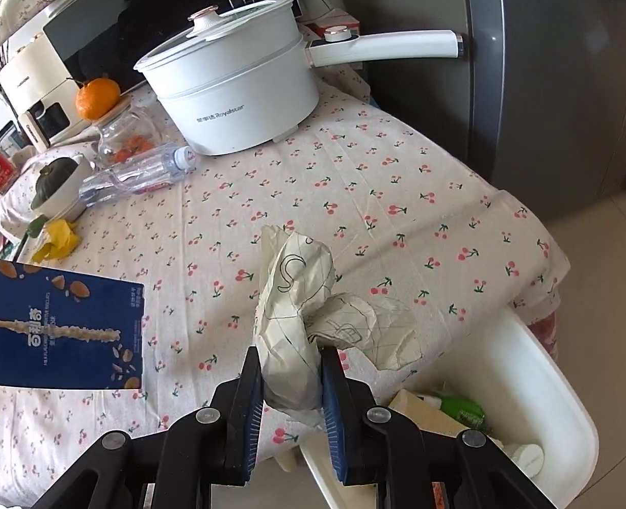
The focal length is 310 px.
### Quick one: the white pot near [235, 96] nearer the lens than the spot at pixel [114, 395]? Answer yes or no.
No

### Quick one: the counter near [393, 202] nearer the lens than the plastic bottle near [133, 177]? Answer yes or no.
Yes

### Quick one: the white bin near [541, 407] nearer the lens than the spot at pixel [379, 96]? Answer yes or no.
Yes

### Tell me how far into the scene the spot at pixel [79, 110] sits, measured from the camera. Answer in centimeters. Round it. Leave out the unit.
38

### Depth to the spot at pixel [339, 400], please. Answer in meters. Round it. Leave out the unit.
0.08

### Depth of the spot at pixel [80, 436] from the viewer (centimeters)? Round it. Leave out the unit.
21

